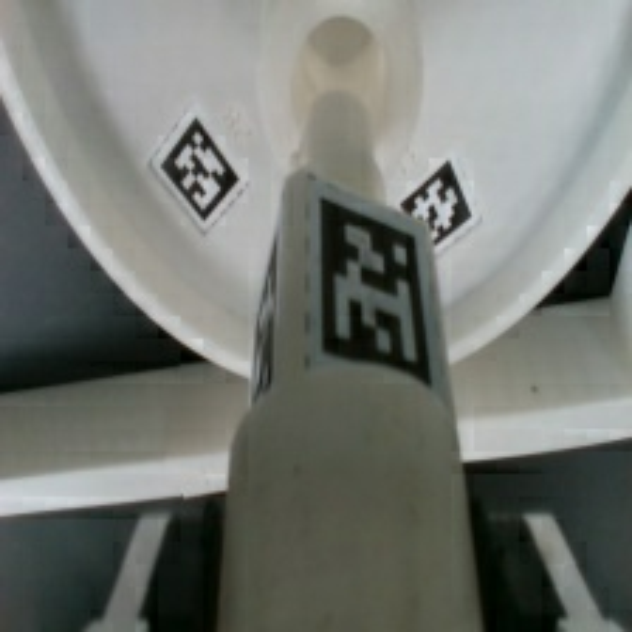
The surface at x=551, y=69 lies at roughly 0.146 m from the camera.
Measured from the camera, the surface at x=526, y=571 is 0.079 m away.
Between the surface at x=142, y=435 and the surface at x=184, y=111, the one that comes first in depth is the surface at x=184, y=111.
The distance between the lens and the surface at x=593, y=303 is 0.203 m.
